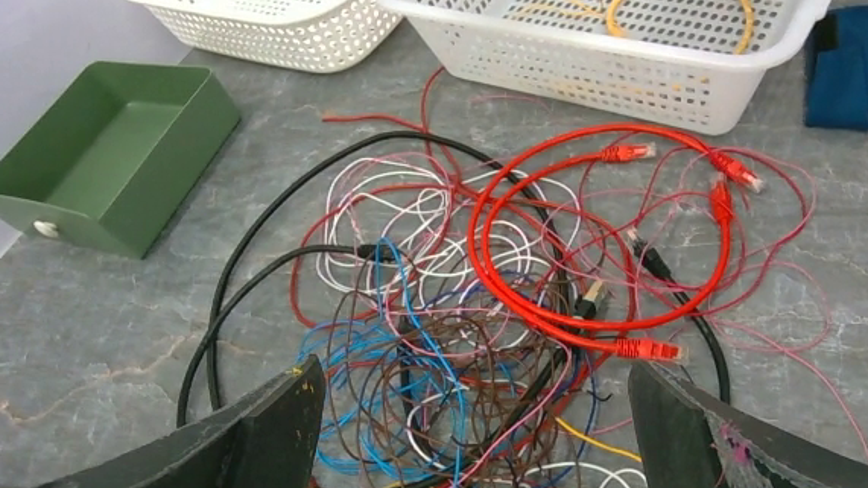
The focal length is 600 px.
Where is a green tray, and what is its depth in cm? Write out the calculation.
Position in the image: (107, 166)
Opposite edges: (51, 237), (172, 67)
Size in the image = sqrt((172 - 51)**2 + (237 - 67)**2) = 209 px
Actual size ~ 21.2 cm
Depth = focal length * actual size / size in the image = 600 * 21.2 / 209 = 60.9 cm
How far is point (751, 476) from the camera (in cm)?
8.2
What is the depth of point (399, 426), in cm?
40.5
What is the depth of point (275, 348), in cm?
46.5
